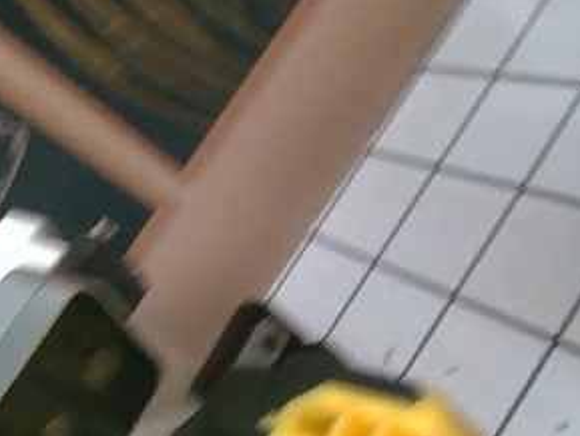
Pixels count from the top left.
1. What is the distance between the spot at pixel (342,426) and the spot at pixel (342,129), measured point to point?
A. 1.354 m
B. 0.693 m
B
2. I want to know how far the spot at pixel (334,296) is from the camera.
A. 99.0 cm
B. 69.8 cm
B
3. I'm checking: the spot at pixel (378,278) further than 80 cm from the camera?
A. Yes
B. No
B
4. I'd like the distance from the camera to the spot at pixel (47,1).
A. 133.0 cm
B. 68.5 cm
B
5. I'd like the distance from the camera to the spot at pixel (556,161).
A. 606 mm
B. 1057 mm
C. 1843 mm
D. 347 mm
A
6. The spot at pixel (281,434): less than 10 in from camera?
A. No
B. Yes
B
